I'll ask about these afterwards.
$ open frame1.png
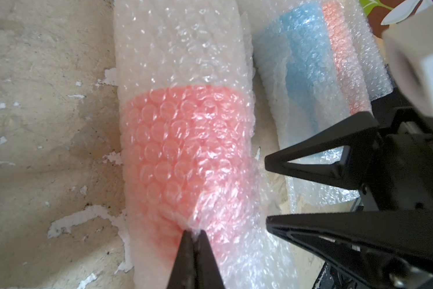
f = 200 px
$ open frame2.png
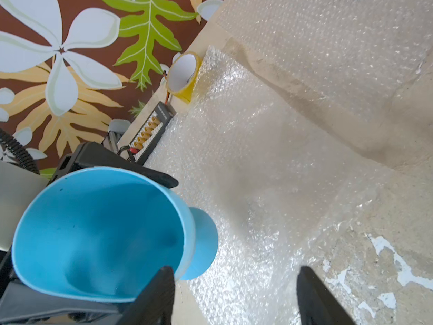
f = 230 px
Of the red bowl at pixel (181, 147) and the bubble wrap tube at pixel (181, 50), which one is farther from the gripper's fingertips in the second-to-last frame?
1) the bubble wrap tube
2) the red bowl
1

